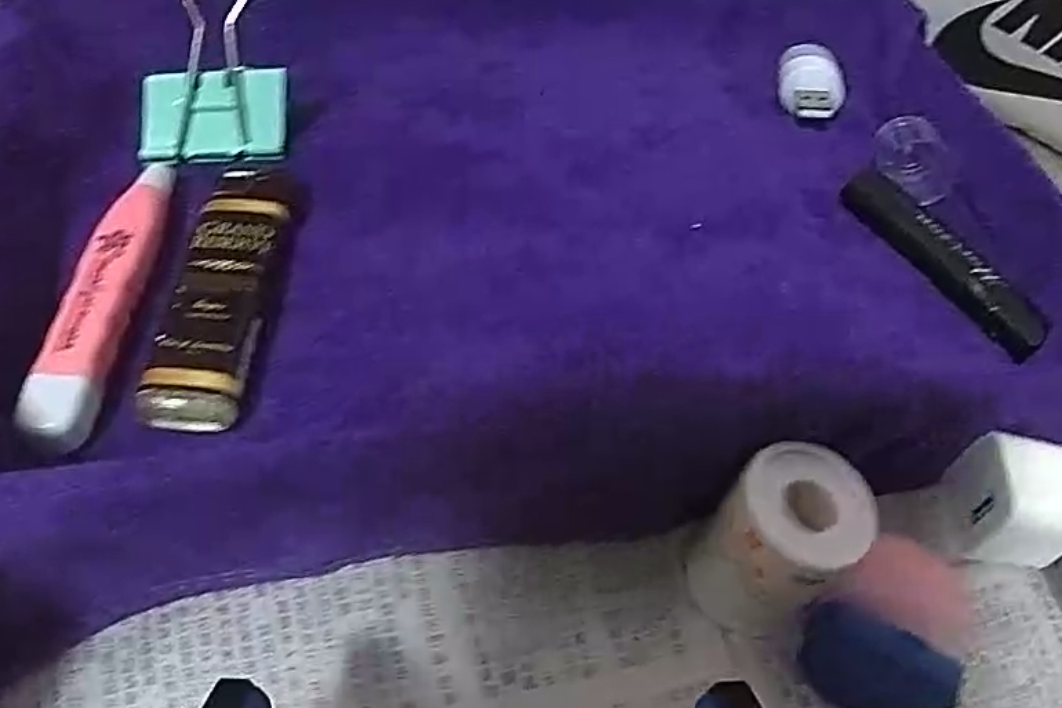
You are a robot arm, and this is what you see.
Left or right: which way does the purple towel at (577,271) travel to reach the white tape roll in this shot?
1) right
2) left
1
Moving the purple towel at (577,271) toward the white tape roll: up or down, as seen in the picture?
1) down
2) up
1
